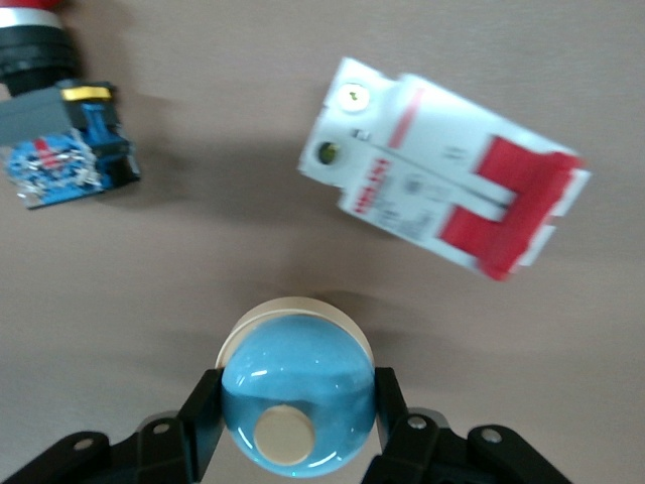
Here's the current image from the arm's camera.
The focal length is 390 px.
Can u tell how long the circuit breaker at [444, 206] is
Round it. Answer: 3 inches.
For a 3.3 inches opening, is the circuit breaker at [444, 206] narrow enough? Answer: Yes.
how far away is the bell at [293, 402] from the circuit breaker at [444, 206]
Round it. Answer: 3 inches.
